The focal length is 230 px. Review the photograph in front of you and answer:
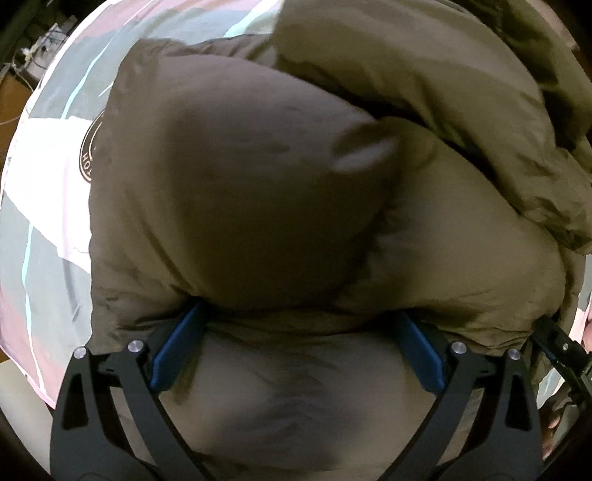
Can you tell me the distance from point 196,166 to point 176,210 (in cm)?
1.8

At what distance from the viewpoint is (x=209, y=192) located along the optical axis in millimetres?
72

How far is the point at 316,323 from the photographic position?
10.1 centimetres

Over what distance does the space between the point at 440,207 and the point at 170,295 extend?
4.71 inches

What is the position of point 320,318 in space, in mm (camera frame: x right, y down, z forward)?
(11, 39, 101)

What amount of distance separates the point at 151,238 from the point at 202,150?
0.041m

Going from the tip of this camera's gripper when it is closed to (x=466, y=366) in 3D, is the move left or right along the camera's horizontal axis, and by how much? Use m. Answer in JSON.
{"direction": "right", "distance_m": 0.061}

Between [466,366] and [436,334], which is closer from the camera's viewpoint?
[466,366]

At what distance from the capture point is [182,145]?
0.219 ft

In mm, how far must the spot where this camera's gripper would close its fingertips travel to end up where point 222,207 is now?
76

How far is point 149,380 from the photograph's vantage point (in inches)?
2.08

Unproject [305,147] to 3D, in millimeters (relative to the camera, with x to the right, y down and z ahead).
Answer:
(3, -28, 69)

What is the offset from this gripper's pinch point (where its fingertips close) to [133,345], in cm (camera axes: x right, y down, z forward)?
(-6.2, 0.7, -6.8)

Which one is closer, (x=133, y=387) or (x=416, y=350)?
(x=133, y=387)

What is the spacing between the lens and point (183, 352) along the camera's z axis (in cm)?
8.0

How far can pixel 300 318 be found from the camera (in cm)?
10.1

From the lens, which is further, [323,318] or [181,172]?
[323,318]

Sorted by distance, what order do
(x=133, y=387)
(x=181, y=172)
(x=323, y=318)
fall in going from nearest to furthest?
(x=133, y=387) → (x=181, y=172) → (x=323, y=318)

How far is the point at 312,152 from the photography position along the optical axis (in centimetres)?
6.9

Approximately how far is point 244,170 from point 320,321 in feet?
0.243

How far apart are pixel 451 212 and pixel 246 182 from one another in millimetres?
73

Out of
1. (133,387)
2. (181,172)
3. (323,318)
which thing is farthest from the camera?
(323,318)

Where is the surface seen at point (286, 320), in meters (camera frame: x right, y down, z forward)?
(-0.004, 0.040, 0.102)

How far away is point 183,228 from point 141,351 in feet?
0.165

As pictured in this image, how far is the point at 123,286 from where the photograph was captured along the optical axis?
0.086 meters

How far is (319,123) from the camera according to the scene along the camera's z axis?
6.9 centimetres
